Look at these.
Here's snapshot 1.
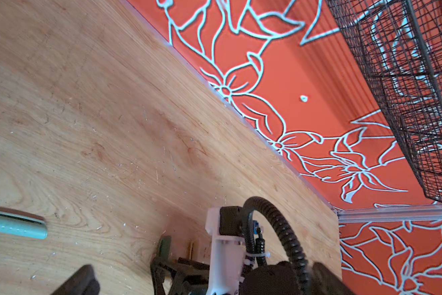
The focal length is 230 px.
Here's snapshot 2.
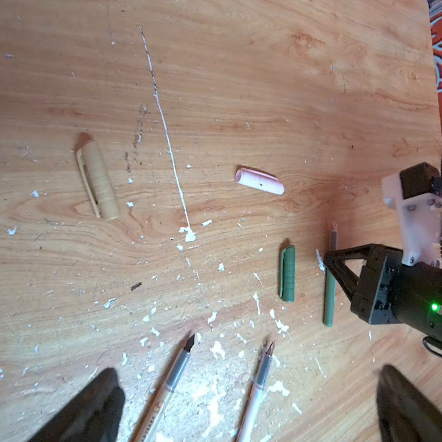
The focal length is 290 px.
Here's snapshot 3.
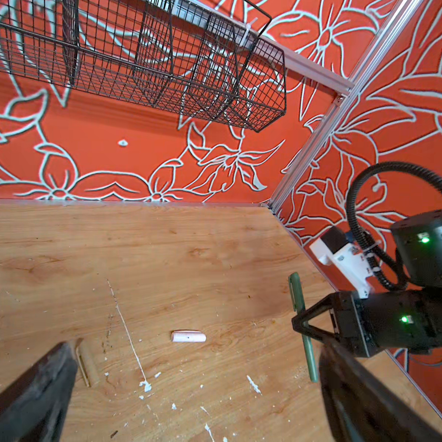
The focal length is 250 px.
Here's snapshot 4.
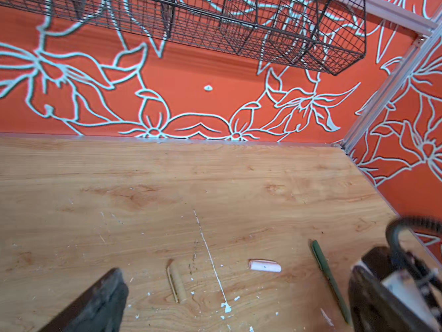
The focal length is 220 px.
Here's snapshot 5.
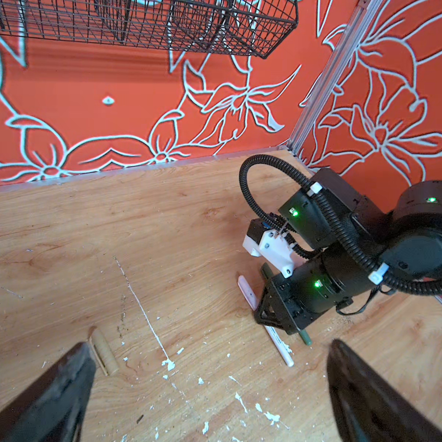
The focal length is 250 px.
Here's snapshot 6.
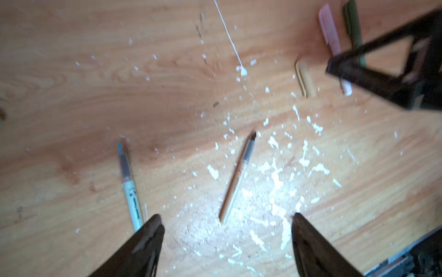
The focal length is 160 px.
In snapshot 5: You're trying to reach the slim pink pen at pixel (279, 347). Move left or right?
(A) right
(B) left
A
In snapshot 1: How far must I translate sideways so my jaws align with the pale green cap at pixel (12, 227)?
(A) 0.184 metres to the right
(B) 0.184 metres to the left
B
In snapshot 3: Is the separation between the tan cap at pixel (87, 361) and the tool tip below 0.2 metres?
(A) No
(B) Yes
A
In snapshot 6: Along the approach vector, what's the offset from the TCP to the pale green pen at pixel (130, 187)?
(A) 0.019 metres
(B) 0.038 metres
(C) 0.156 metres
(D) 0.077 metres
D
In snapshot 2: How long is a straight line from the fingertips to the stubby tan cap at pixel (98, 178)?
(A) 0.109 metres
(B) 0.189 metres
B
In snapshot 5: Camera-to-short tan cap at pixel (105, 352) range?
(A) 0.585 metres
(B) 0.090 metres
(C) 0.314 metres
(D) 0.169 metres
C
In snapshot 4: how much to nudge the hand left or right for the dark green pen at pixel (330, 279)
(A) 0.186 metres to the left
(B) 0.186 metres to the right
B
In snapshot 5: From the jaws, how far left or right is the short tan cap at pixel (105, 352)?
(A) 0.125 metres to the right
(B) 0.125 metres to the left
B
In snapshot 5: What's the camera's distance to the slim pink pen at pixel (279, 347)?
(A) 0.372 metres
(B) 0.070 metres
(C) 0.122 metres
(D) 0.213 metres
A
